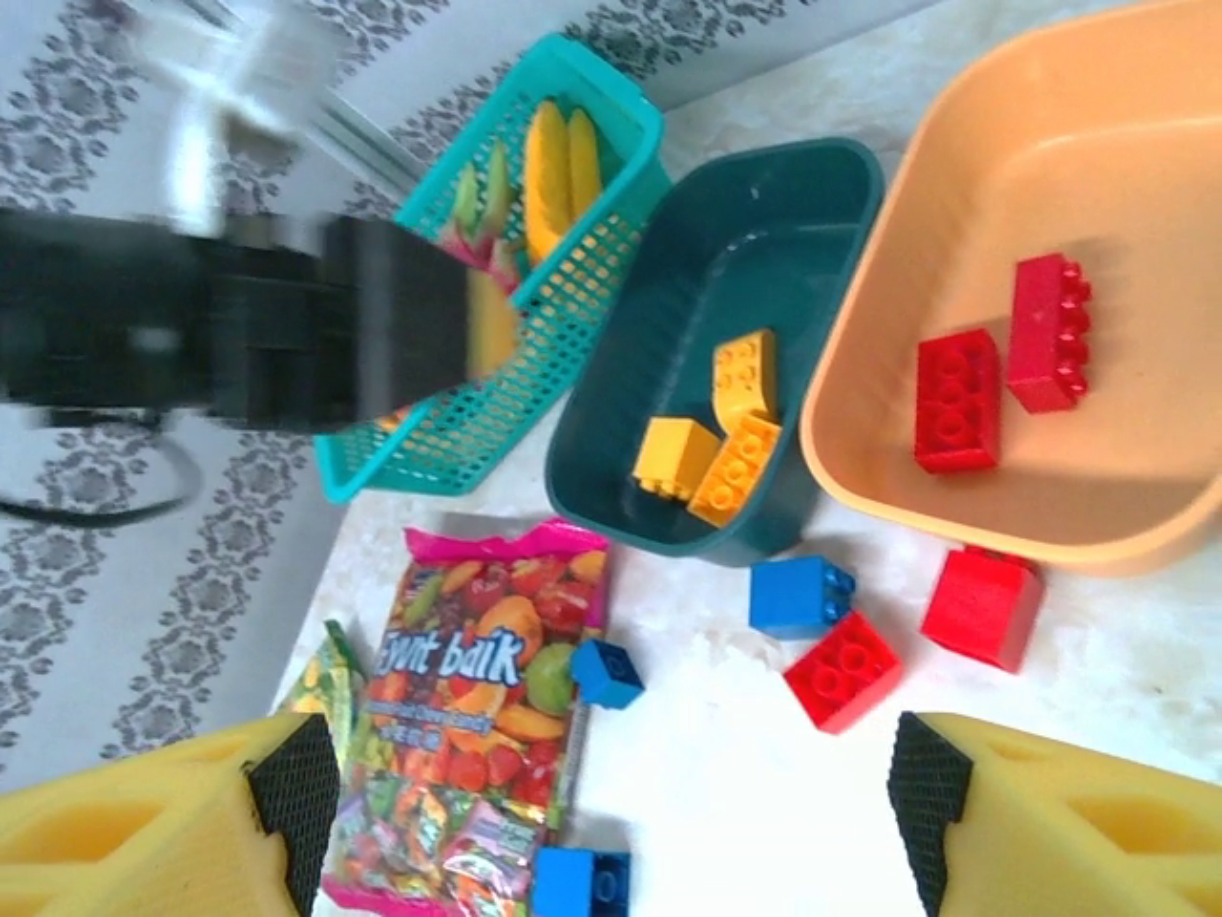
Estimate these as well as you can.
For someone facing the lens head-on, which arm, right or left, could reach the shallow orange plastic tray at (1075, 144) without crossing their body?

left

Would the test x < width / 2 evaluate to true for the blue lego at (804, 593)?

no

